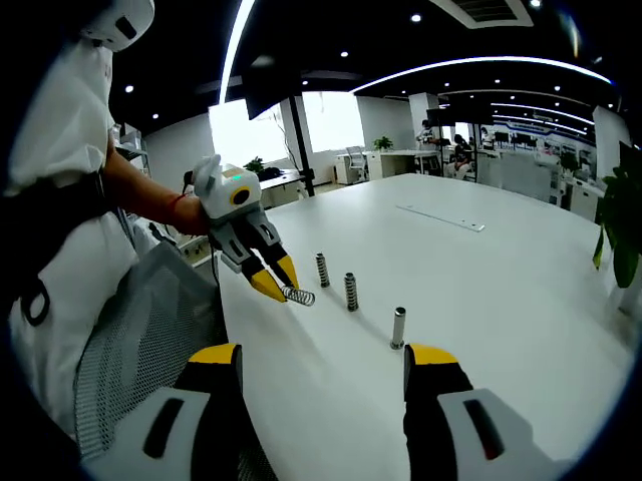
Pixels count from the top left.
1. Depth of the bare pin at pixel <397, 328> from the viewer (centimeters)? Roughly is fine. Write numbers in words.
Twenty-one centimetres
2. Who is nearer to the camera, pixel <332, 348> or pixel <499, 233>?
Pixel <332, 348>
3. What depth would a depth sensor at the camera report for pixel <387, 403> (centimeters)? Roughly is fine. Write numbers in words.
Sixteen centimetres
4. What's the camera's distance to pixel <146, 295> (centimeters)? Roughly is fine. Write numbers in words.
Twenty-three centimetres
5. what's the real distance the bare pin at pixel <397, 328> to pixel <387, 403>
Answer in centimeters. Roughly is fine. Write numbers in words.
Eight centimetres
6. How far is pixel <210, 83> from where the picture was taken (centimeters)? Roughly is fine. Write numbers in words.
Two hundred sixty-six centimetres
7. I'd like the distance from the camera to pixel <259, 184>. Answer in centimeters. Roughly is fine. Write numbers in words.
Twenty-five centimetres
